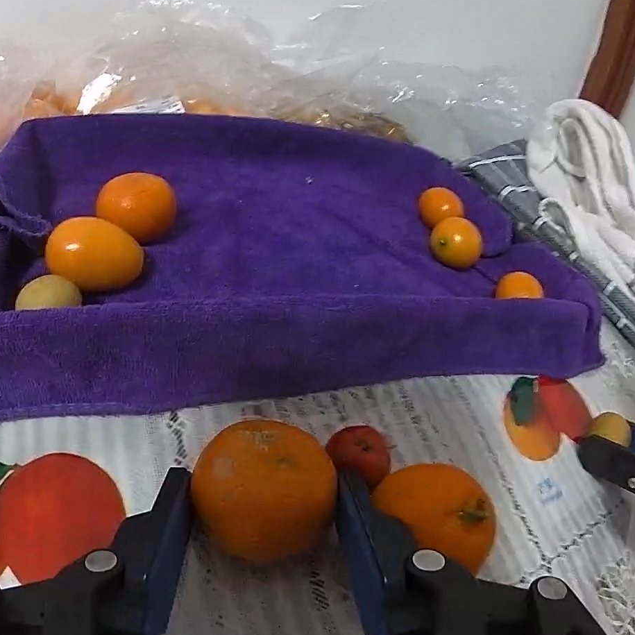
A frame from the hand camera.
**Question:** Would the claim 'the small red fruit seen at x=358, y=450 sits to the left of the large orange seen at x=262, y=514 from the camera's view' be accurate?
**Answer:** no

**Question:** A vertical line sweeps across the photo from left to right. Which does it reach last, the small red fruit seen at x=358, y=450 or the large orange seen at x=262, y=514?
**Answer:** the small red fruit

